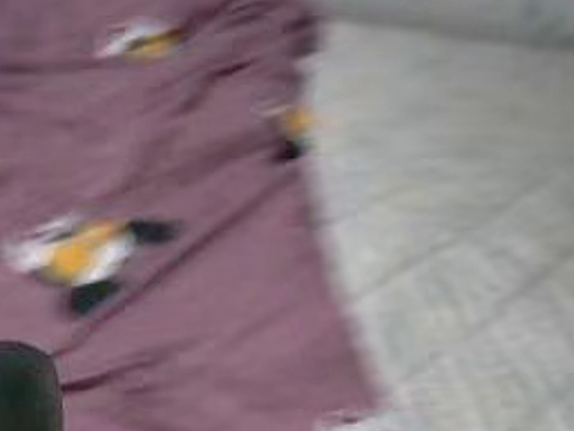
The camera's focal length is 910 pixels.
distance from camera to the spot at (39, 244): 744 millimeters
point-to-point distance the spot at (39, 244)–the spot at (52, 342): 121 millimeters
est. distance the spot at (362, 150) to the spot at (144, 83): 250 millimeters
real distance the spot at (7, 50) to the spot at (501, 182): 558 millimeters
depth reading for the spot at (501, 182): 1024 millimeters
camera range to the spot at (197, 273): 739 millimeters
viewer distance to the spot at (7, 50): 1011 millimeters
